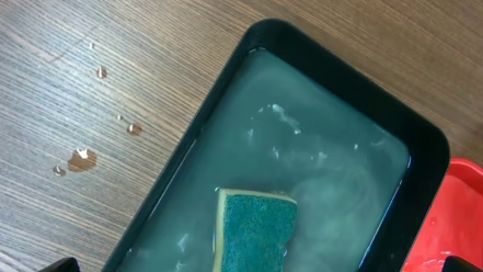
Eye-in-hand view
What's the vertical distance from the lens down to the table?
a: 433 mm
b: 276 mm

b

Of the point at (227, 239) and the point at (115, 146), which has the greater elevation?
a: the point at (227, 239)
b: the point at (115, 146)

a

